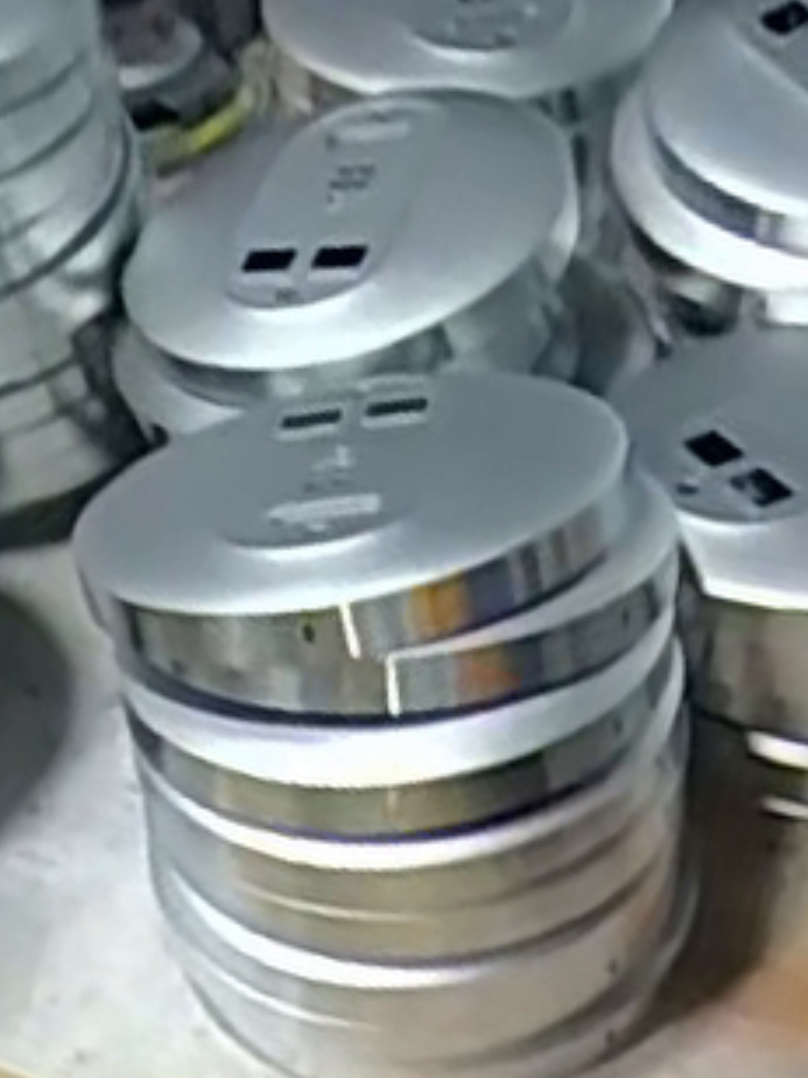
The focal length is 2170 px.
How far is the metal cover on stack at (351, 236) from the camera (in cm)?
65.3
